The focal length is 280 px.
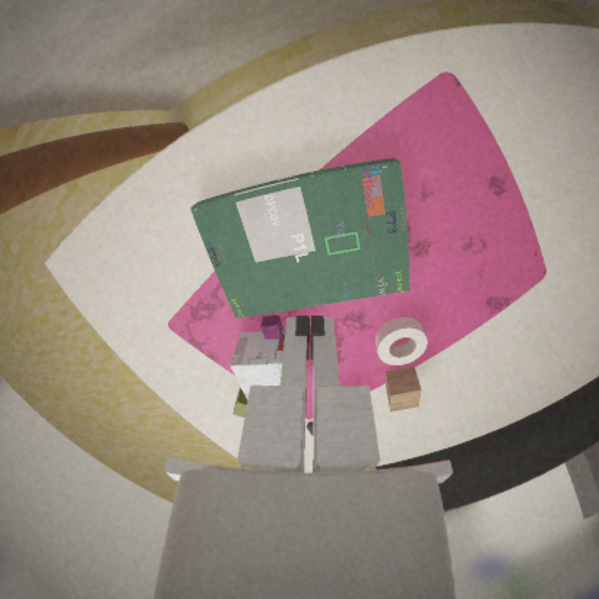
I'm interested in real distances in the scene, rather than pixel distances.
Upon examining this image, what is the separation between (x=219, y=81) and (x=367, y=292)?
87.7 cm

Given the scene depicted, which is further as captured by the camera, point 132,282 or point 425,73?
point 132,282

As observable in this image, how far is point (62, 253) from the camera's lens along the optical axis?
0.274 metres

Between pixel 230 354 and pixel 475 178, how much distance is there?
0.337 meters

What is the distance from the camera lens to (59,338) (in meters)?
1.477

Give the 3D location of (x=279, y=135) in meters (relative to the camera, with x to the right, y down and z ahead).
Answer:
(-0.016, -0.133, 0.202)

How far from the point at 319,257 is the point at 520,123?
0.239 m

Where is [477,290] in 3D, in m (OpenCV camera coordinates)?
(0.199, -0.009, 0.274)

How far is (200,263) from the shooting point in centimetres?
27.5

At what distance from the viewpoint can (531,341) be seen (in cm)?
31.7

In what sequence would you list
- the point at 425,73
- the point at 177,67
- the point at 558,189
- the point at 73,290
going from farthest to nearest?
the point at 177,67 → the point at 73,290 → the point at 558,189 → the point at 425,73

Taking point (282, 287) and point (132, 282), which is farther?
point (132, 282)

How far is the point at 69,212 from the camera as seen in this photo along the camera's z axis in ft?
3.145

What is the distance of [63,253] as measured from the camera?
0.274 metres

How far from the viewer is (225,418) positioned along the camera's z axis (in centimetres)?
44.6

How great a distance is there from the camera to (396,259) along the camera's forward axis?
238 mm

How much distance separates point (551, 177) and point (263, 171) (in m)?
0.295

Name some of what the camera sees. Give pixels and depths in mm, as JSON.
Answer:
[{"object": "book", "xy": [308, 238], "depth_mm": 232}, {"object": "block", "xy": [402, 389], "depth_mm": 322}, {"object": "cube", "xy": [272, 327], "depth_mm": 293}, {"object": "box", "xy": [257, 361], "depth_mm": 281}]
